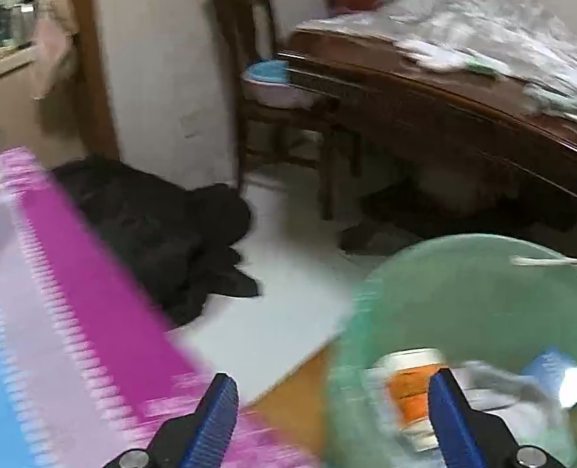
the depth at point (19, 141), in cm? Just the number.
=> 126.5
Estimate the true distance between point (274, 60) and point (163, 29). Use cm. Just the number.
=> 45.8
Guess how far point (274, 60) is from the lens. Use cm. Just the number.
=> 149.1
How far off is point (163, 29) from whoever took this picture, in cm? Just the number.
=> 126.2
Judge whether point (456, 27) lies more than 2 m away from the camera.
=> Nope
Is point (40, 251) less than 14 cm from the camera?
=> Nope
